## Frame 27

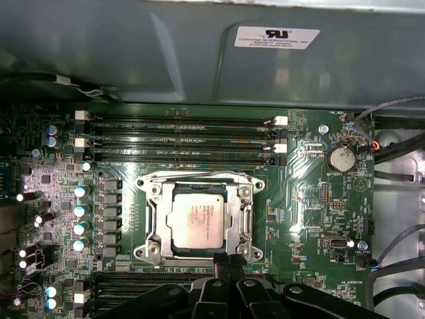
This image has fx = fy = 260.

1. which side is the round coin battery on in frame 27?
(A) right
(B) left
(A) right
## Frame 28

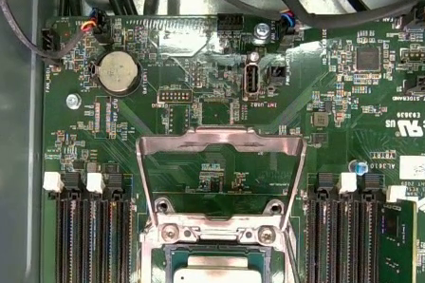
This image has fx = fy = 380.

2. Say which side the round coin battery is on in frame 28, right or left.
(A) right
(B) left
(B) left
